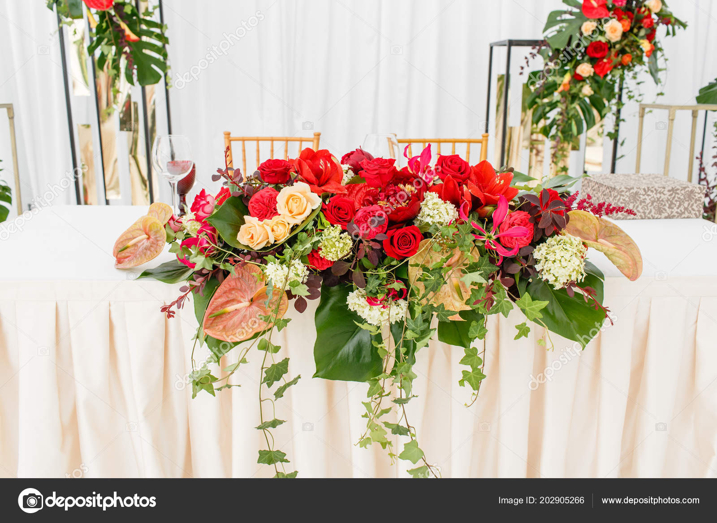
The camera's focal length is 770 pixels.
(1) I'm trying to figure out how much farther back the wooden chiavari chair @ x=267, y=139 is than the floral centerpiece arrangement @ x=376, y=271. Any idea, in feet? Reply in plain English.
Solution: Relative to the camera, the wooden chiavari chair @ x=267, y=139 is deeper than the floral centerpiece arrangement @ x=376, y=271 by 5.6 feet.
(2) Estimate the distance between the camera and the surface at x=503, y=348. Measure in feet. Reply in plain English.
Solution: Measured from the camera, the surface at x=503, y=348 is 5.8 feet away.
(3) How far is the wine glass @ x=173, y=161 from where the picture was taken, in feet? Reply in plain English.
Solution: The wine glass @ x=173, y=161 lies at roughly 6.8 feet from the camera.
